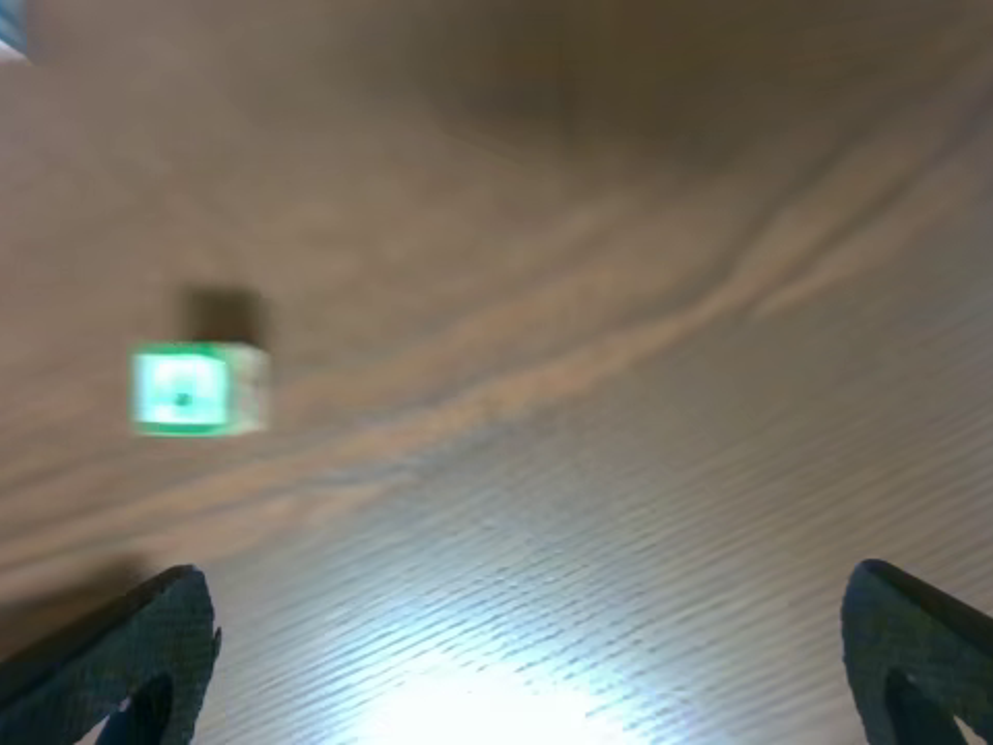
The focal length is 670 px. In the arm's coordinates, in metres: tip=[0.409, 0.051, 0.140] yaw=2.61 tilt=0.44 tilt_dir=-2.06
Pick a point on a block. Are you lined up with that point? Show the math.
Block: at (199, 379)
Going straight down, the gripper lands at: (529, 468)
Error right in the image ≈ -0.108 m
Error up in the image ≈ 0.033 m
Image right, in the arm's axes = (cos(yaw), sin(yaw)) = (cos(2.61), sin(2.61)) = (-0.862, 0.507)
Image up, in the arm's axes = (-sin(yaw), cos(yaw)) = (-0.507, -0.862)
Move = error right × image right + error up × image up = -0.108 × (-0.862, 0.507) + 0.033 × (-0.507, -0.862) = (0.076, -0.083) m
Goal = tip + move = (0.409, 0.051) + (0.076, -0.083) = (0.485, -0.032) m
Distance to move = √(0.076² + (-0.083)²) = 0.113 m
Lined up (within 0.02 m)? 0.113 ≥ 0.02, so no
